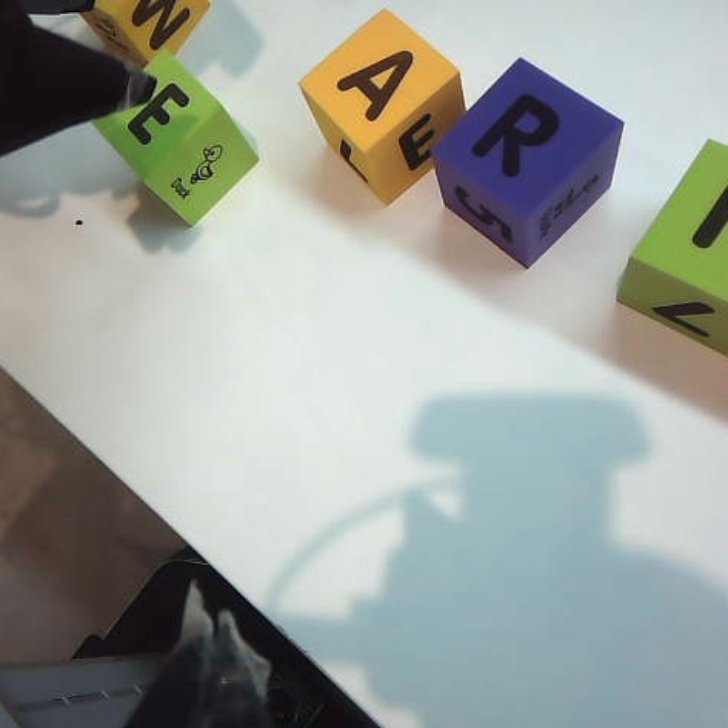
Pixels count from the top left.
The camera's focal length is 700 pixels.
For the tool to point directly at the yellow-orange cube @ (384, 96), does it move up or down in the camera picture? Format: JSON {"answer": "up"}
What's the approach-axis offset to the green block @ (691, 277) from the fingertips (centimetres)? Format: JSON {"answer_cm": 16.1}
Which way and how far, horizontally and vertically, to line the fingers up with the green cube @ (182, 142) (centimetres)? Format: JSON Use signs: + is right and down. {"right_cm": -4.1, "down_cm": 0.0}
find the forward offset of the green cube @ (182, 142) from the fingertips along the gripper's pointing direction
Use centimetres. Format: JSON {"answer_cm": 27.0}
